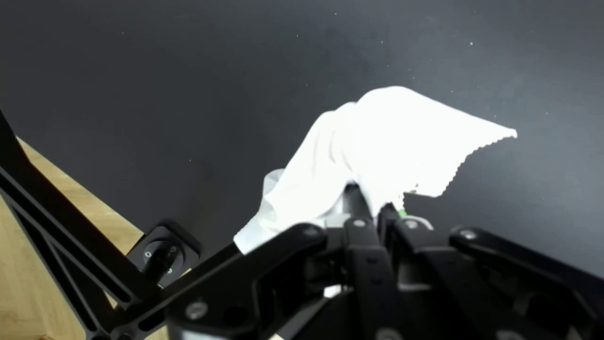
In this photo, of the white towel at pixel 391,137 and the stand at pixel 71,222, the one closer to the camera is the white towel.
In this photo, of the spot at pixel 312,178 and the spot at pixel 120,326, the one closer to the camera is the spot at pixel 312,178.
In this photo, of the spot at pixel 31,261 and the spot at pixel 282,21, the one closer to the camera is the spot at pixel 282,21.
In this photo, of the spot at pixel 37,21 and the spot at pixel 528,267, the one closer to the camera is the spot at pixel 528,267.
